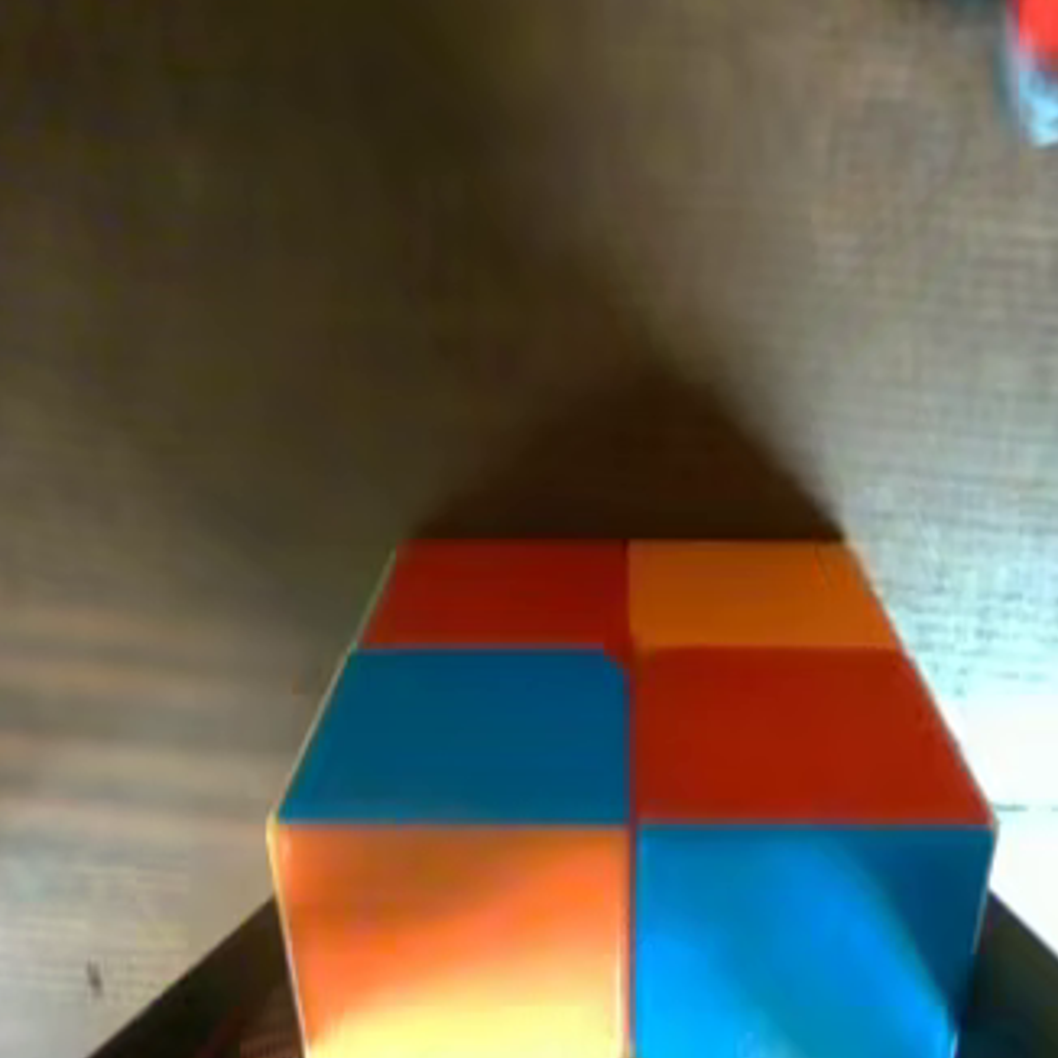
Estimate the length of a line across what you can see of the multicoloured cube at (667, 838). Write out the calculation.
Physical size ≈ 4.9 cm
Endpoints: (270, 838), (991, 838)
Size in the image = 991 − 270 = 721 px
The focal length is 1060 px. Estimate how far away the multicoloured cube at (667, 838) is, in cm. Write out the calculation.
Depth = focal length × physical size ÷ size in the image = 1060 × 4.9 ÷ 721 = 7.2 cm
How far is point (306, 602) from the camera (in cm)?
12.0
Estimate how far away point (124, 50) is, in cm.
9.7
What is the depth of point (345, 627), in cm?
12.1
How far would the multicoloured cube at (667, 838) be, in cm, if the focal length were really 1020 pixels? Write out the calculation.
Depth = focal length × physical size ÷ size in the image = 1020 × 4.9 ÷ 721 = 6.9 cm
